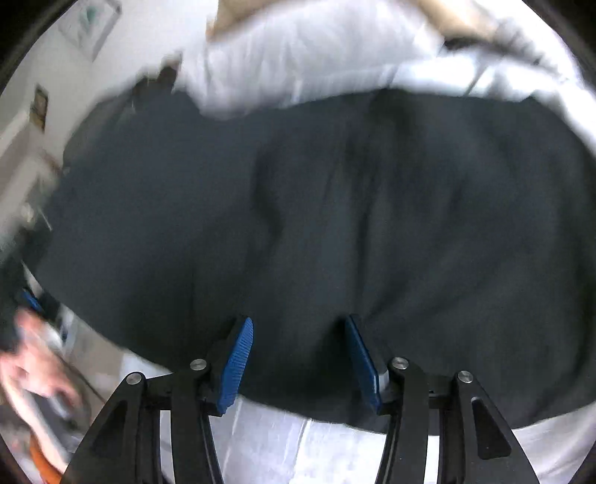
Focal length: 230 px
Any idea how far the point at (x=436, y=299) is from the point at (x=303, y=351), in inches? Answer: 3.5 inches
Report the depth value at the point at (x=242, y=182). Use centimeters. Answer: 15.1 centimeters
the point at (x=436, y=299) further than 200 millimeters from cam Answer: No
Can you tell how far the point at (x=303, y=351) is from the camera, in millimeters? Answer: 124 millimeters
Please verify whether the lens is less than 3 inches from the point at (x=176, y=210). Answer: No
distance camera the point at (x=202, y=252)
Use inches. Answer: 5.5 inches
